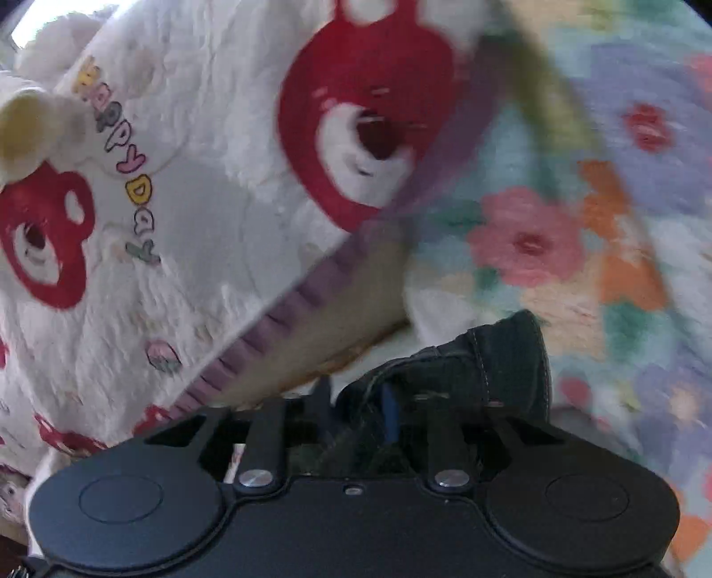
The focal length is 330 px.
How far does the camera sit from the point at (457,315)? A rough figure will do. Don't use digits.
Four hundred thirty-six millimetres.
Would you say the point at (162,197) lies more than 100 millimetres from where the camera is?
Yes.
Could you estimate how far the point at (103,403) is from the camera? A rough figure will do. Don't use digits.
Four hundred ninety millimetres.
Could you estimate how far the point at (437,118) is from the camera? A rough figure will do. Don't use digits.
Two hundred sixty-five millimetres.
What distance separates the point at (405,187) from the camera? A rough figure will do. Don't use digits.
Three hundred eleven millimetres.
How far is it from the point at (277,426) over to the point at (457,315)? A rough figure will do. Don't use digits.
Three hundred ninety-one millimetres.
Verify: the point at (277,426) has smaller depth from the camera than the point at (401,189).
Yes.
